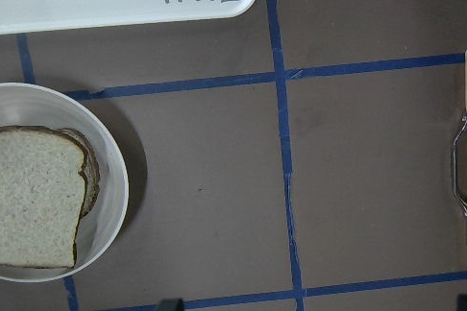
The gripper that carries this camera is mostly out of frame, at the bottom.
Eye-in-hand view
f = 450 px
my fingertips and the bread at (31, 186): how far apart, in inches?
Answer:
14.0 inches
